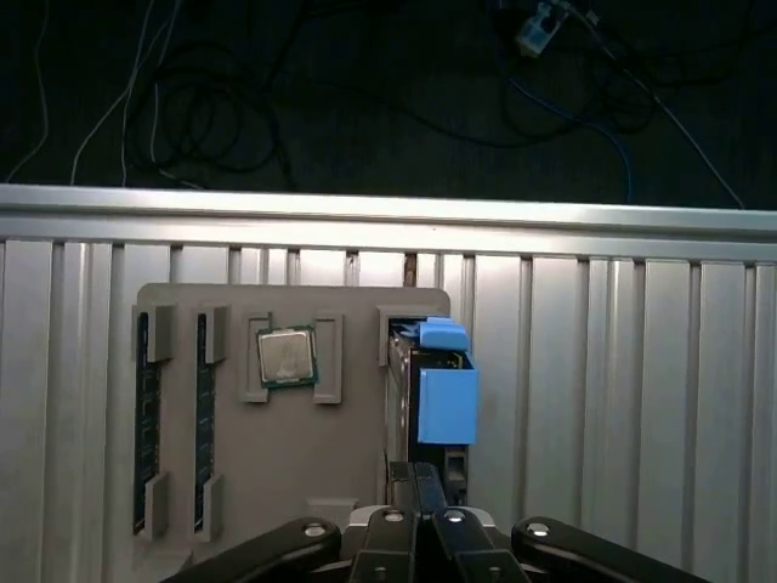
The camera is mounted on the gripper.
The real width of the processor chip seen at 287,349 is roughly 0.04 metres.
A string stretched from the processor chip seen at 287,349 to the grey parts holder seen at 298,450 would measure 0.07 metres.
